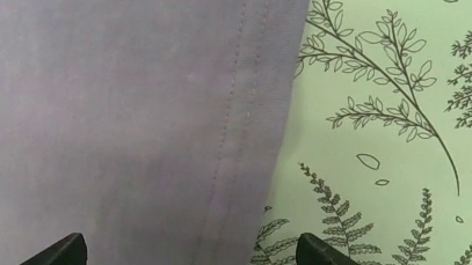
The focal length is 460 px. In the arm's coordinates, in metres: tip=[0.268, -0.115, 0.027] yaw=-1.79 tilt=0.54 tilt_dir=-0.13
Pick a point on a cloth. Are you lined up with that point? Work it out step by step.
Cloth: pixel (48, 70)
Spot straight below the gripper: (192, 223)
Offset right in the image: about -0.047 m
Offset up in the image: about 0.054 m
Image right, in the arm's axes = (cos(yaw), sin(yaw)) = (cos(-1.79), sin(-1.79)) = (-0.217, -0.976)
Image up, in the arm's axes = (-sin(yaw), cos(yaw)) = (0.976, -0.217)
Move = offset right * image right + offset up * image up = -0.047 * (-0.217, -0.976) + 0.054 * (0.976, -0.217) = (0.063, 0.034) m
New position = tip + move = (0.268, -0.115) + (0.063, 0.034) = (0.331, -0.081) m
Distance to move = sqrt(0.063^2 + 0.034^2) = 0.072 m
Lined up (within 0.02 m)? 0.072 >= 0.02, so no
